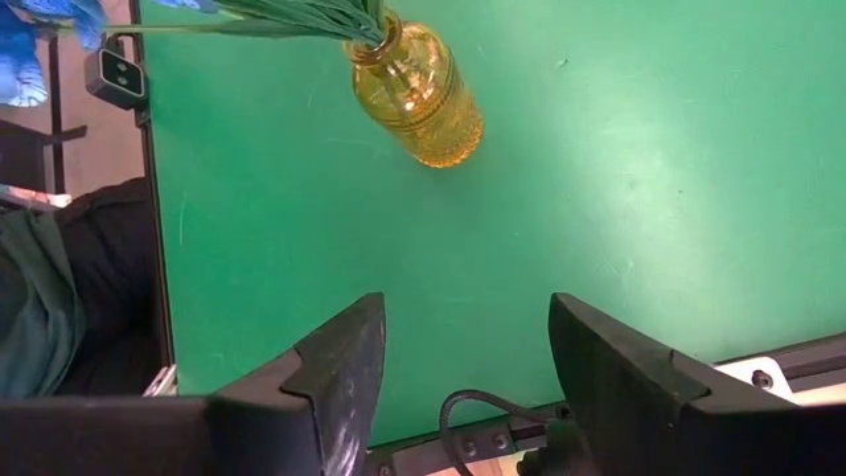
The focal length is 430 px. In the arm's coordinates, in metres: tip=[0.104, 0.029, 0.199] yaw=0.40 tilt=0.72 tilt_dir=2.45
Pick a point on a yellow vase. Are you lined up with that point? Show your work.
Yellow vase: at (415, 97)
Going straight down, the gripper lands at: (555, 339)
Gap right in the image: about -0.051 m
Gap up in the image: about 0.125 m
Image right, in the arm's axes = (cos(yaw), sin(yaw)) = (cos(0.40), sin(0.40)) = (0.921, 0.389)
Image up, in the arm's axes = (-sin(yaw), cos(yaw)) = (-0.389, 0.921)
Move = gap right * image right + gap up * image up = -0.051 * (0.921, 0.389) + 0.125 * (-0.389, 0.921) = (-0.096, 0.095) m
New position = tip + move = (0.104, 0.029) + (-0.096, 0.095) = (0.008, 0.124) m
Length of the move = sqrt((-0.096)^2 + 0.095^2) = 0.135 m
Lined up (within 0.02 m)? 0.135 >= 0.02, so no
